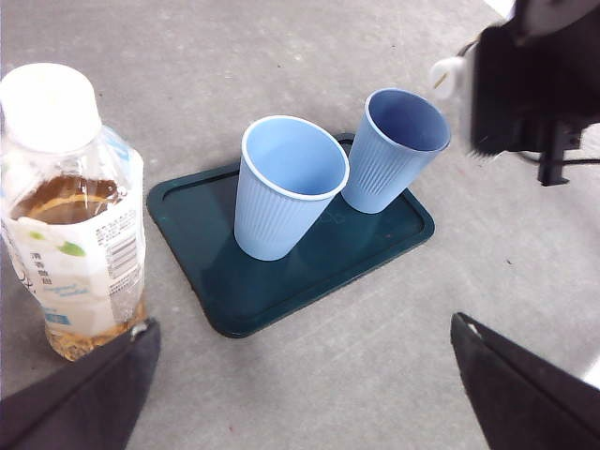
Query: How far in front of the end effector tip, along its axis, is the bottle at column 71, row 175?
Result: The axial distance from the jaws to the bottle at column 71, row 175 is 6.1 cm.
Query: Up or down, going by the wrist camera, to point the end effector at the cap at column 47, row 97?
Result: In the wrist camera frame, the gripper points at the cap at column 47, row 97 by going up.
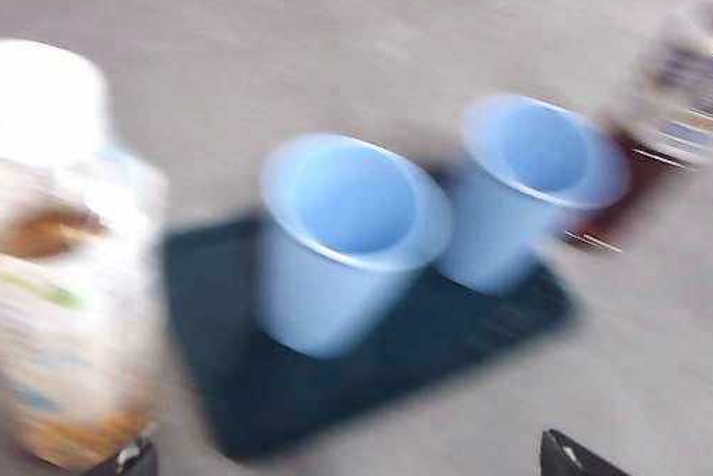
Query: How far in front of the end effector tip, along its axis, is the bottle at column 45, row 213?
Result: The axial distance from the jaws to the bottle at column 45, row 213 is 7.8 cm.
Query: Up or down, going by the wrist camera, to point the end effector at the bottle at column 45, row 213?
Result: In the wrist camera frame, the gripper points at the bottle at column 45, row 213 by going up.
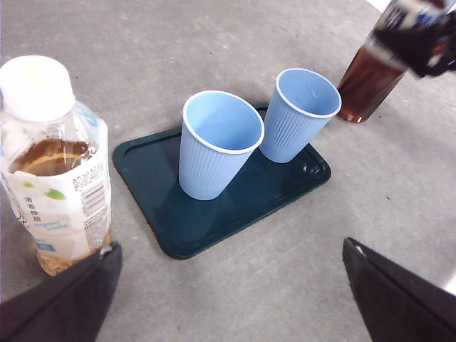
Query: How far in front of the end effector tip, along its axis, is the bottle at column 54, row 140?
Result: The axial distance from the jaws to the bottle at column 54, row 140 is 6.2 cm.
Query: Up or down, going by the wrist camera, to point the end effector at the cap at column 35, row 83?
Result: In the wrist camera frame, the gripper points at the cap at column 35, row 83 by going up.
